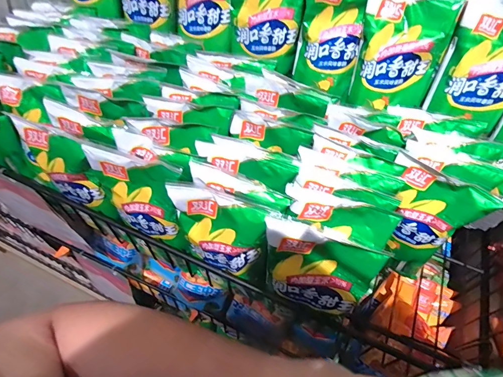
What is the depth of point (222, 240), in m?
0.303
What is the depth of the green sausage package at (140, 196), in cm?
33.4
